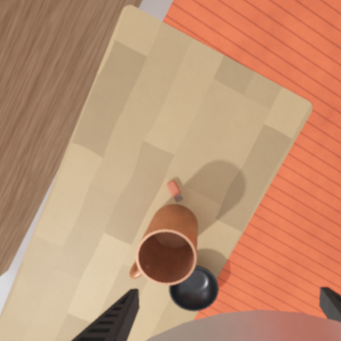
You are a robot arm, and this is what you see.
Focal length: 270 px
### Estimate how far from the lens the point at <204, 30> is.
About 15.2 inches

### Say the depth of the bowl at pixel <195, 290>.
About 18.1 inches

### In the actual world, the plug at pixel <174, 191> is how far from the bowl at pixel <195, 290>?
About 7.3 inches

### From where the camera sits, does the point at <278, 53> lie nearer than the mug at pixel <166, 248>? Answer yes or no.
Yes

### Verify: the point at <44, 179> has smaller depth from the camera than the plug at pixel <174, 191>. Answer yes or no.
No

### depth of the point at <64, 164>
About 17.7 inches

